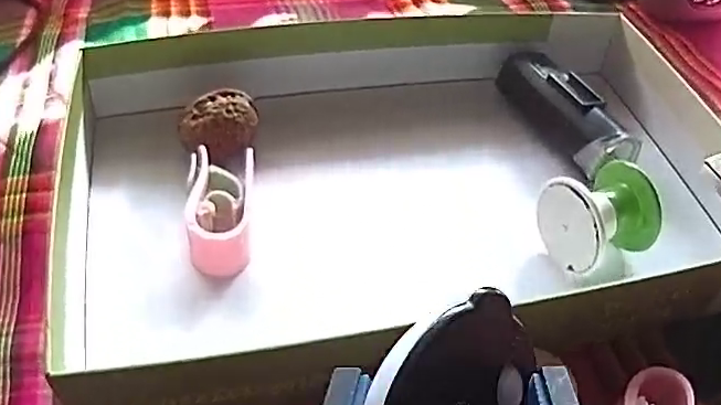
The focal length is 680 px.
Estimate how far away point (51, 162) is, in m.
0.232
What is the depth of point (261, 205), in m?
0.233
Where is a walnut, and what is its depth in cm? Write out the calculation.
Location: (223, 119)
Edges: (218, 89), (218, 157)
Span in pixels = 157 − 89 = 68 px
Physical span ≈ 2.4 cm
Depth = focal length × physical span / span in pixels = 680 × 2.4 / 68 = 24.0 cm
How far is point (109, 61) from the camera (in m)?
0.235
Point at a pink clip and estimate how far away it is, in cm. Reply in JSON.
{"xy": [216, 209], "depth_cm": 21.5}
